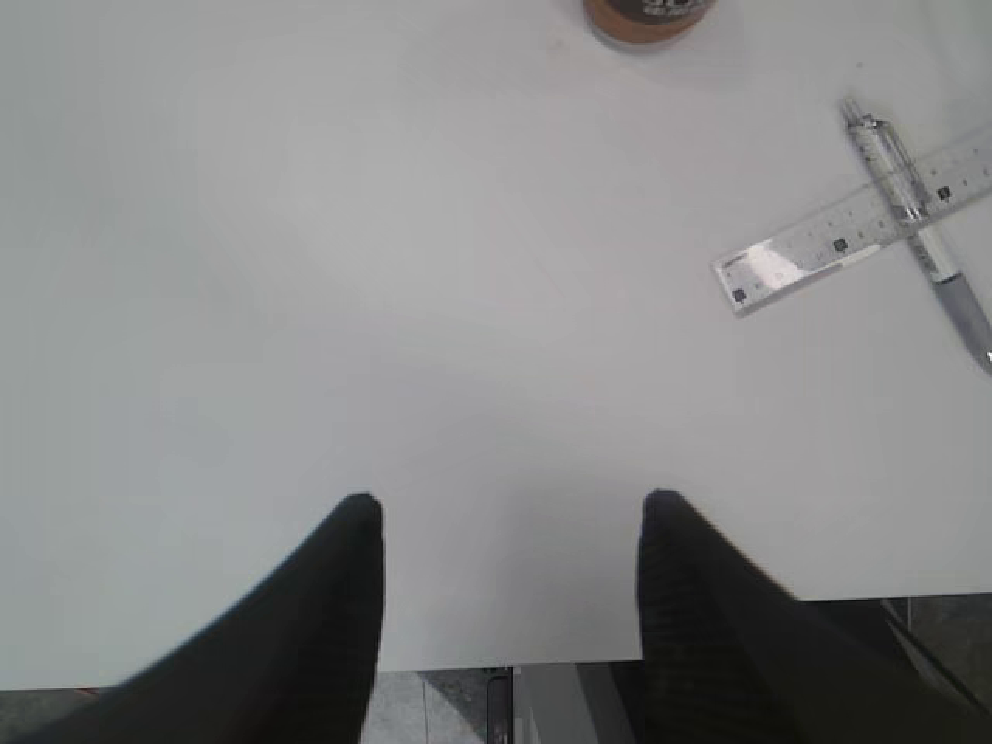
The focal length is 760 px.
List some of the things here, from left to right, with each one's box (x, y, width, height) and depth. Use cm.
1. clear plastic ruler: [713, 126, 279, 189], 35.1 cm
2. silver pen: [842, 98, 150, 276], 34.7 cm

